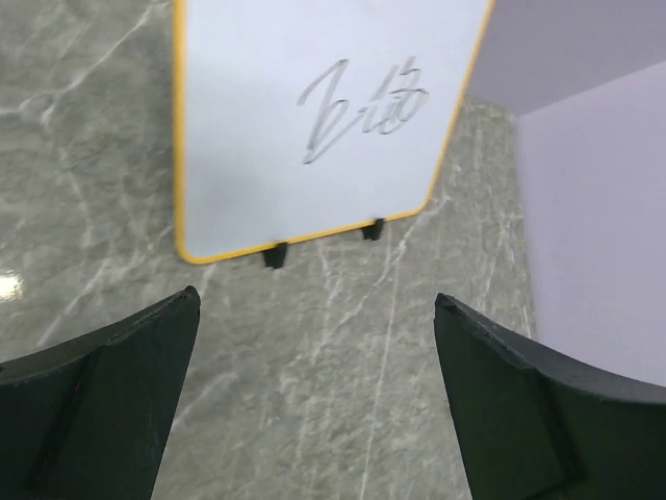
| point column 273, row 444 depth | 42.1cm |
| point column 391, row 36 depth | 38.0cm |
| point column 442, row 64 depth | 44.2cm |
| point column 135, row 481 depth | 10.4cm |
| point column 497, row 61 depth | 63.5cm |
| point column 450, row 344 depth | 12.9cm |
